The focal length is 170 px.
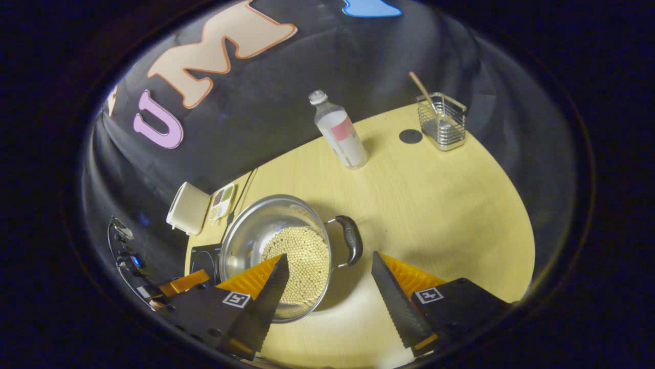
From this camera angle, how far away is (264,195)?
1.463ft

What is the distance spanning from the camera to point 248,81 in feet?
1.003

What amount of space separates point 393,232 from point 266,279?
20.2 centimetres

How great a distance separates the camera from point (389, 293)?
8.7 centimetres

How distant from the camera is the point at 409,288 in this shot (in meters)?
0.076

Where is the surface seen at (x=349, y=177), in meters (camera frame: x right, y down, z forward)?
(0.044, -0.027, 0.340)

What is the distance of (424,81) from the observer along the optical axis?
0.329 m

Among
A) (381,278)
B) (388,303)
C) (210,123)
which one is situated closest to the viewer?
(388,303)

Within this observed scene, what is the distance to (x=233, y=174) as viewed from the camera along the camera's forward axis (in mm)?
586

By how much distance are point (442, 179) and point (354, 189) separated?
171 millimetres

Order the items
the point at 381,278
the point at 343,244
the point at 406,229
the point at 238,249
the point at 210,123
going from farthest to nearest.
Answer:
1. the point at 210,123
2. the point at 238,249
3. the point at 343,244
4. the point at 406,229
5. the point at 381,278

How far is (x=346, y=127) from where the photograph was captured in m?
0.266

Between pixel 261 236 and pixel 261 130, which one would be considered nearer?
pixel 261 236

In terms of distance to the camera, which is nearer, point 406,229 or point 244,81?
point 406,229

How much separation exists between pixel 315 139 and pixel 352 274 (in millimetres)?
428

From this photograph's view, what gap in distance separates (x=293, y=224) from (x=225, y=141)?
414 millimetres

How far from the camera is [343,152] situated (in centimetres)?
30.7

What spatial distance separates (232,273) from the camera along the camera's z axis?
268 mm

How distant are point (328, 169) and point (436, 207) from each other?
251 mm

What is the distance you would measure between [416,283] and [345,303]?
175 millimetres

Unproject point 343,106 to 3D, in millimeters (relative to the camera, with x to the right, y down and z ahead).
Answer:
(44, -270, 418)

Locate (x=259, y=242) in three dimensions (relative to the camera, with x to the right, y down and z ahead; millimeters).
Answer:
(-154, 135, 322)

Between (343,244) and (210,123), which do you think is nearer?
(343,244)
